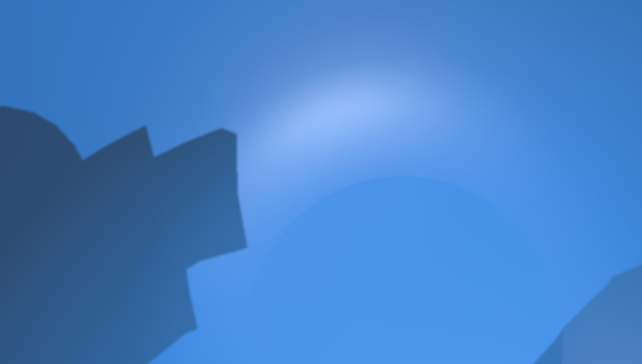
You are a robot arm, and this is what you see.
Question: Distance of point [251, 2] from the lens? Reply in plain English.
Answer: The camera is 15.6 centimetres from point [251, 2].

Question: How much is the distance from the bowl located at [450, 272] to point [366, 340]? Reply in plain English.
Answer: Just about 2.4 centimetres.

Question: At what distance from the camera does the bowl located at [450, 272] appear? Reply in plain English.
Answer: Its depth is about 17.8 centimetres.

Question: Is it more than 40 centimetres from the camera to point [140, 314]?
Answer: No

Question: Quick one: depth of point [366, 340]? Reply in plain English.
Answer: 17.3 centimetres, roughly.

